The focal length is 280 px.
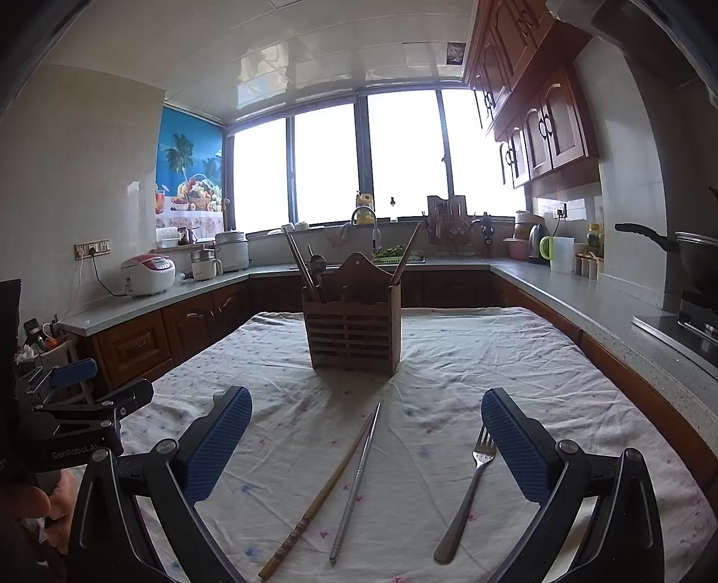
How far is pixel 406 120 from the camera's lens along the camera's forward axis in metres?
1.869

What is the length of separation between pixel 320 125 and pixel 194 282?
1.678m

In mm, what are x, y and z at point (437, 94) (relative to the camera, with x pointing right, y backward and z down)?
(600, -1728, -1767)

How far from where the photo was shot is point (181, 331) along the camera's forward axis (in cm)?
110.0

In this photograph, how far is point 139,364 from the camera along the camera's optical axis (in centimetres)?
83.8

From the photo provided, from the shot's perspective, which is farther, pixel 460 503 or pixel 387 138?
pixel 387 138

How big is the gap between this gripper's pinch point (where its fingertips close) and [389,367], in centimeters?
29.6

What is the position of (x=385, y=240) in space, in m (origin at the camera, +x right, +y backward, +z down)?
(0.148, -1.918, -0.478)

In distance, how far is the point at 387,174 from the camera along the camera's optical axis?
2013mm

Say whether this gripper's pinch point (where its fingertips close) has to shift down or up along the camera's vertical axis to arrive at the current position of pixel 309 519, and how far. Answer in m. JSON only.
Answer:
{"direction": "down", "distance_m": 0.136}

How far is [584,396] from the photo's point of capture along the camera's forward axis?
0.904 ft

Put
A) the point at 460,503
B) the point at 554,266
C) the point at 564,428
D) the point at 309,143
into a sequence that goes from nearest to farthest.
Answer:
the point at 460,503 → the point at 564,428 → the point at 554,266 → the point at 309,143

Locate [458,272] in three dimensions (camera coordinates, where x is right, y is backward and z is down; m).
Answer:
(0.483, -1.366, -0.180)

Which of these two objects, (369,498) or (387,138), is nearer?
(369,498)

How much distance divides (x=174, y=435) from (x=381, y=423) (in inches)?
10.53

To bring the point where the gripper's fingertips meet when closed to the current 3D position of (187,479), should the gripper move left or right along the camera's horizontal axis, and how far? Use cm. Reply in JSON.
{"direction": "left", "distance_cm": 5.2}

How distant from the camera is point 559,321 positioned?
553 mm

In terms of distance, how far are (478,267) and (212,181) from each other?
90.20 inches

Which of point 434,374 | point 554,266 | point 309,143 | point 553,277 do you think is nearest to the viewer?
point 434,374

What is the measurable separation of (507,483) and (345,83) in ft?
8.542

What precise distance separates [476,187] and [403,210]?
2.016 feet

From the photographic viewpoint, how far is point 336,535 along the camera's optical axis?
0.160 metres

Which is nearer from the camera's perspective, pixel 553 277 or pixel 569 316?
pixel 569 316

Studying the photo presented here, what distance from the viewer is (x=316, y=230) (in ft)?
6.694

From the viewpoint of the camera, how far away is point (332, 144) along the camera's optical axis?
2.045 meters

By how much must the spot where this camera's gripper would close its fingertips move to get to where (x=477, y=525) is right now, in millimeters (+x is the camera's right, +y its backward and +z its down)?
(86, -22, 133)

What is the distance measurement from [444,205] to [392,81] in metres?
1.260
